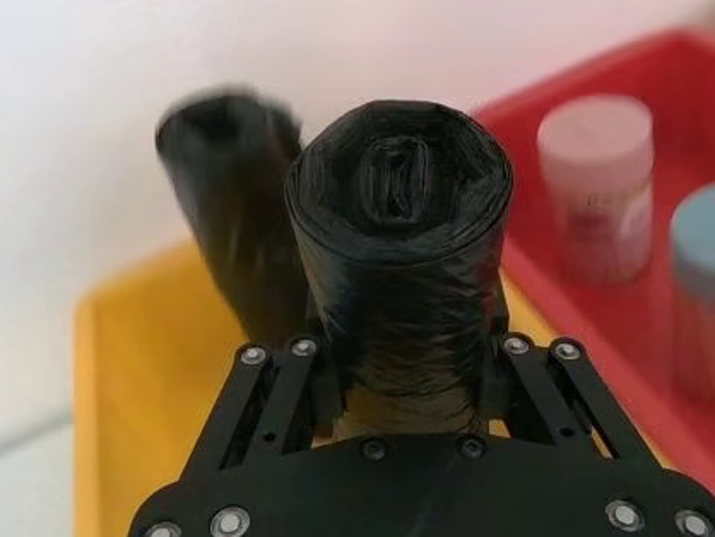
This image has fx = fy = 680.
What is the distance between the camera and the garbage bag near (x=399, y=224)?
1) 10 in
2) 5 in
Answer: 2
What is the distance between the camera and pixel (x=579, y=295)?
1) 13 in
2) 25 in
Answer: 1
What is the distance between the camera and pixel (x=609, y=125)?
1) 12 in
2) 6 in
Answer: 1
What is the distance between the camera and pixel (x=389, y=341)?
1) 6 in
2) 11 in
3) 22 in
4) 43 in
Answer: 1
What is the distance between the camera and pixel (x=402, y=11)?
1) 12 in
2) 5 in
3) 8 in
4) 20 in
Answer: 1
